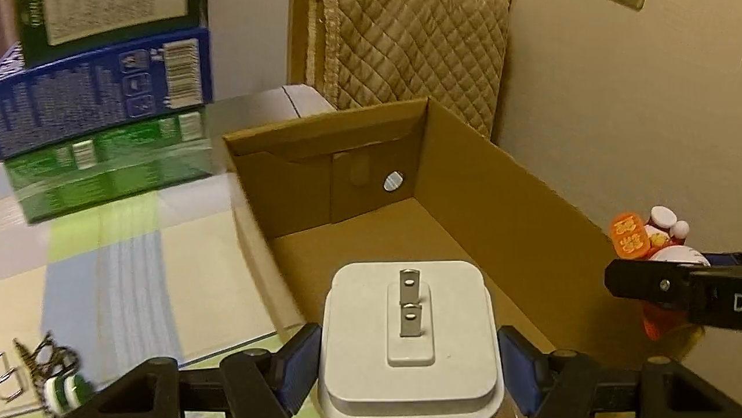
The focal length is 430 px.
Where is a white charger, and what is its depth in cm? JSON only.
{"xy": [410, 348], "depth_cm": 13.3}
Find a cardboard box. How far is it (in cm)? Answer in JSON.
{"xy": [156, 75], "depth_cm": 37.4}
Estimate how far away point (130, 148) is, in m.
0.404
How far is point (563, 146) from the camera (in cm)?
88.2
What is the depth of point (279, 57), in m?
0.712
